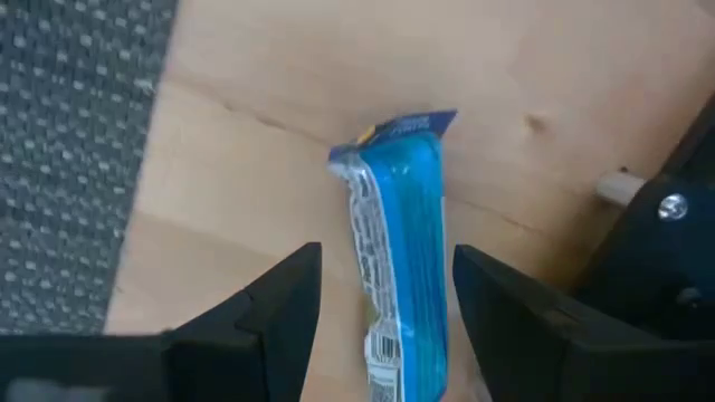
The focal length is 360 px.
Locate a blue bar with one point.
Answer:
(403,246)

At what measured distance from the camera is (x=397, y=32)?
11.0cm

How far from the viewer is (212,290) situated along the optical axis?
131 mm

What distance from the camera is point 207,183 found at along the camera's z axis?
0.388 ft

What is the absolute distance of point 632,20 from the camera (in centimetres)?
11.5

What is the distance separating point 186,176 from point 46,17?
55 mm

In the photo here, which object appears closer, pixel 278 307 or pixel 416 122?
pixel 278 307

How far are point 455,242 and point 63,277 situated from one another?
5.45 inches

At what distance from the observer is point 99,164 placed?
113mm

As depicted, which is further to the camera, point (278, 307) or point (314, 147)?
point (314, 147)

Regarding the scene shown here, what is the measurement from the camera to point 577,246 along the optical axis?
0.458ft

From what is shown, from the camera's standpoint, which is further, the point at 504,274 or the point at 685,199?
the point at 685,199

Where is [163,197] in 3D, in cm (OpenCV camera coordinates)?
(-6.3, -0.2, 11.8)

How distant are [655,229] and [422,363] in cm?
8.3

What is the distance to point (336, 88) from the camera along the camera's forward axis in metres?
0.113

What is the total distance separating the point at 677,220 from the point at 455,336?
0.279 ft

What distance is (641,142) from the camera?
0.423 ft

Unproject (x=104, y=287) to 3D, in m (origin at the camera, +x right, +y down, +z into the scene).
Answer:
(-0.088, 0.030, 0.126)
